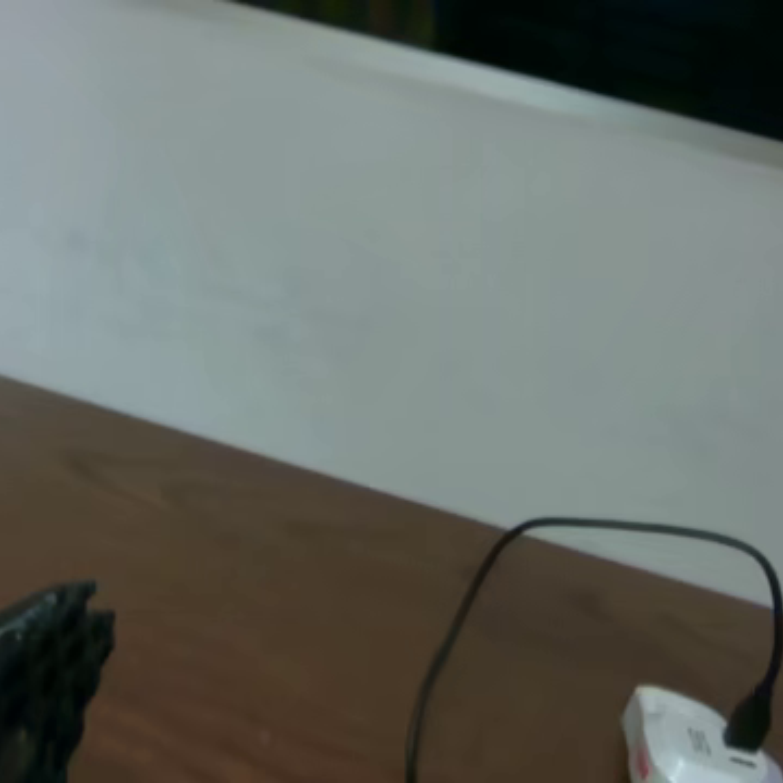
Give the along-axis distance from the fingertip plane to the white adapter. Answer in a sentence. The forward distance from the fingertips along the approach axis to the white adapter is 18.4 centimetres.
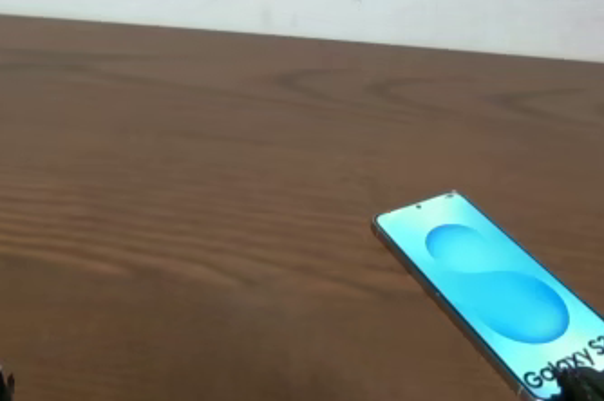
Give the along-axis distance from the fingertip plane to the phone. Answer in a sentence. The forward distance from the fingertips along the approach axis to the phone is 17.1 centimetres.
